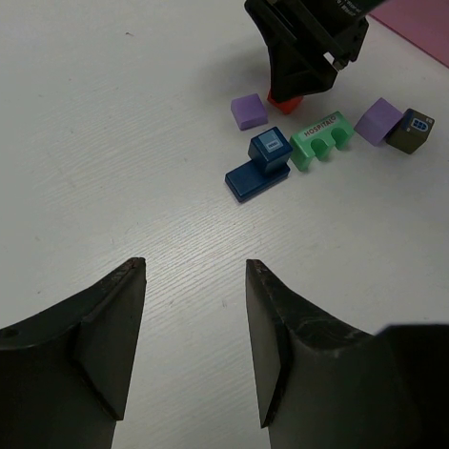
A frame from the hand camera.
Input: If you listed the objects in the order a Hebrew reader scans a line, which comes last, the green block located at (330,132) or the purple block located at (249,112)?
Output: the purple block
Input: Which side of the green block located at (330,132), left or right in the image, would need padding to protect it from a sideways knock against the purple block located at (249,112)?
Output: left
